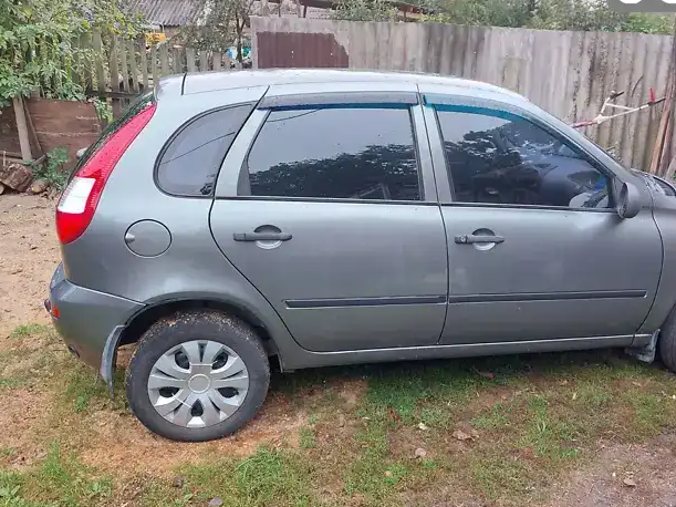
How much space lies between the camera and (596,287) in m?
3.46

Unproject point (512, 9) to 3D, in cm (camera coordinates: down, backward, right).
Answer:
(-565, -1529, 405)

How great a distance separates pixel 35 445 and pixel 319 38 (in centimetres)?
681

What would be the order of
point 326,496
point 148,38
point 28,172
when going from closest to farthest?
1. point 326,496
2. point 28,172
3. point 148,38

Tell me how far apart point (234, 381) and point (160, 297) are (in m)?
0.55

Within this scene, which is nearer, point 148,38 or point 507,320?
point 507,320

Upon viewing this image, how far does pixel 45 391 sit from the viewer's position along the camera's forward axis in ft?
12.2

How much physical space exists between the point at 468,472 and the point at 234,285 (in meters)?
1.40

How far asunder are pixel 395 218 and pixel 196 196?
94 cm

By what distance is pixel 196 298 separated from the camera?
3.09 metres

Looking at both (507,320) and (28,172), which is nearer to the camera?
(507,320)

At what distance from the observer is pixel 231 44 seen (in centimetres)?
1576

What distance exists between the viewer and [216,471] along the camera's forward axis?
3037 mm

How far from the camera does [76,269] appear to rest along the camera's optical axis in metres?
3.09

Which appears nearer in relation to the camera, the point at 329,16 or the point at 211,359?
the point at 211,359

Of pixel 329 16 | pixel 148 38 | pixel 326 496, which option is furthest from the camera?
pixel 329 16

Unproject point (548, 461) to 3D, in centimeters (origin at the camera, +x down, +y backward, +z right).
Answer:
(100, -311, 101)

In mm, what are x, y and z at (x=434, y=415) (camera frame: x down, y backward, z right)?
(863, -3479, 513)

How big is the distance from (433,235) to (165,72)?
7.30 m

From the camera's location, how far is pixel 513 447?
10.5 feet

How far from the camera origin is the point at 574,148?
341 cm

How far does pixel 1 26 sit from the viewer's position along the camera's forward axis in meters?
8.15

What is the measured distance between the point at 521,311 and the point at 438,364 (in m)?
0.76
